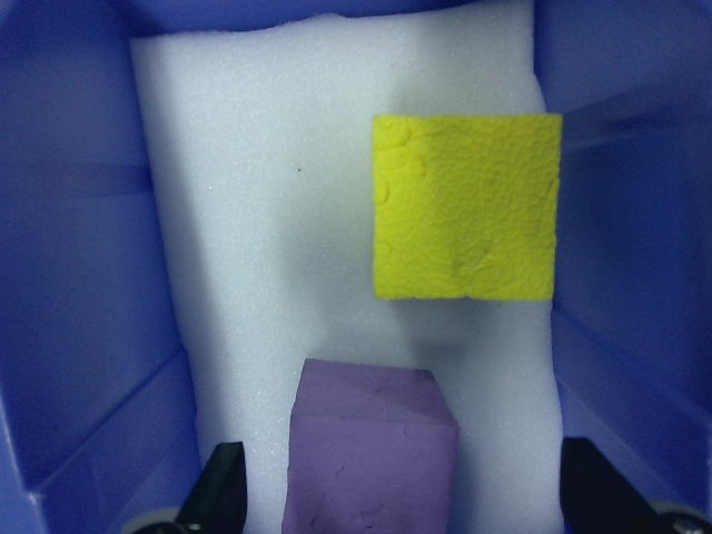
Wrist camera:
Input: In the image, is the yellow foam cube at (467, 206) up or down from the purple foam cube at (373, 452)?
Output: up
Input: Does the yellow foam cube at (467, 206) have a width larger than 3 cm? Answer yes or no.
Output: yes
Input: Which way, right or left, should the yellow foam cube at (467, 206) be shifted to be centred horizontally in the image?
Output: left
